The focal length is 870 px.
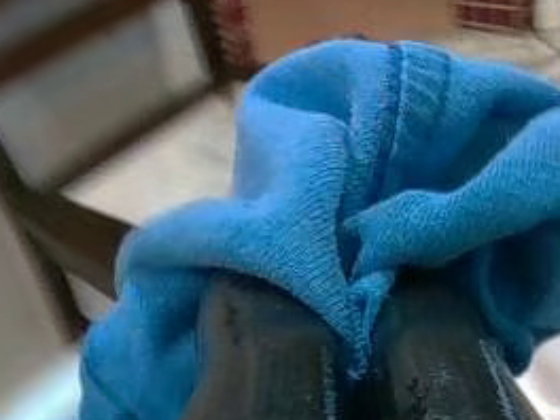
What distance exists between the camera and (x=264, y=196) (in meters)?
0.092

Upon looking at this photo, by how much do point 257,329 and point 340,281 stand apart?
0.035 feet

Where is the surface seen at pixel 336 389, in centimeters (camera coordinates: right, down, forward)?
(0.5, 1.5, 7.0)

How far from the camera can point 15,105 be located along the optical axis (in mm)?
970

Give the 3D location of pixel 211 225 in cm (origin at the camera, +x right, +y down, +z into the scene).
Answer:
(-0.7, 0.2, 9.1)

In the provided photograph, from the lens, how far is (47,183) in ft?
2.963

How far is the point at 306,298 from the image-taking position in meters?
0.082

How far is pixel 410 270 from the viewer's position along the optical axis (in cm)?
8.9

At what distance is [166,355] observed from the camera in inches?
3.99

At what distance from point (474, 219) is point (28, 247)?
34.18 inches

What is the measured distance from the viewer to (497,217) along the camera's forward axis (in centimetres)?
8.8

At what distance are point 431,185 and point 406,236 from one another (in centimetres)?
1.5

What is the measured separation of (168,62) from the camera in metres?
1.128

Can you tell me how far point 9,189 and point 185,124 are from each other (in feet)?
0.661

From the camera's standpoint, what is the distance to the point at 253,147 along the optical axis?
0.346 feet

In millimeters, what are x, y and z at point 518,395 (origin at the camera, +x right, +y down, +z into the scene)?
(20, 16, 71)

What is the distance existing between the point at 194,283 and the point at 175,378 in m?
0.014
